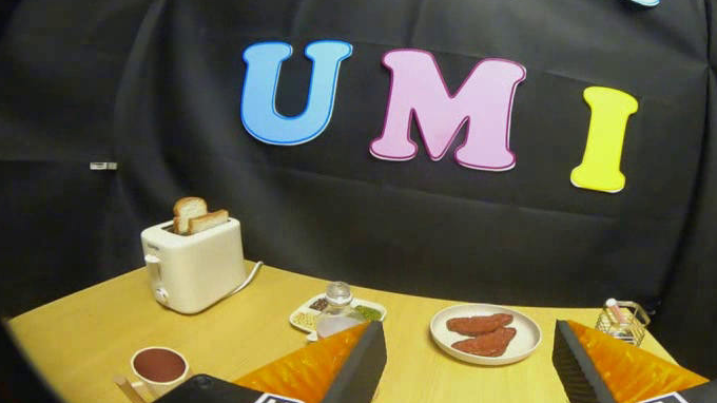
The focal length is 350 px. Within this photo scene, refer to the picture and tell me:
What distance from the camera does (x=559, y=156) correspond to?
2.253 ft

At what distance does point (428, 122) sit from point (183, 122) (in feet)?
2.493

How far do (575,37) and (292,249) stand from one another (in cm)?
95.7

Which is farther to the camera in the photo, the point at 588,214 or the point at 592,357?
the point at 588,214

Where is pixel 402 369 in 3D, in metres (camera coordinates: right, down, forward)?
(0.043, 0.277, 0.445)

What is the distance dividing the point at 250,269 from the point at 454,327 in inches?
20.52

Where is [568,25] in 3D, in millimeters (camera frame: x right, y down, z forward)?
(480, -508, 631)

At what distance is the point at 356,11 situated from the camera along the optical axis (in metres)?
0.772

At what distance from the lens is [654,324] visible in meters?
0.649

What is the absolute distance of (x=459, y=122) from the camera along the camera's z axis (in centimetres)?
74.1

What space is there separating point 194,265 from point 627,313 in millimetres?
731

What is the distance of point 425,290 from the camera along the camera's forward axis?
2.712 ft

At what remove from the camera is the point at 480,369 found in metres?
0.435

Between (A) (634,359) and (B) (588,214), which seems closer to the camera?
(A) (634,359)

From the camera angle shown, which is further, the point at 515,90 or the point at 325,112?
the point at 325,112

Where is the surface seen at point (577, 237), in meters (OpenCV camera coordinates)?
(0.512, 0.109, 0.701)

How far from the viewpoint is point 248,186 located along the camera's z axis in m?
0.923

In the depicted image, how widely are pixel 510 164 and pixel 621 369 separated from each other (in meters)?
0.716

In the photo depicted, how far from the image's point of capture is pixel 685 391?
0.046m

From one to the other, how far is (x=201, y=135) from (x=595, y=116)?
1072 mm

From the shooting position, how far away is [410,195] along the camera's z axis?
0.797 metres
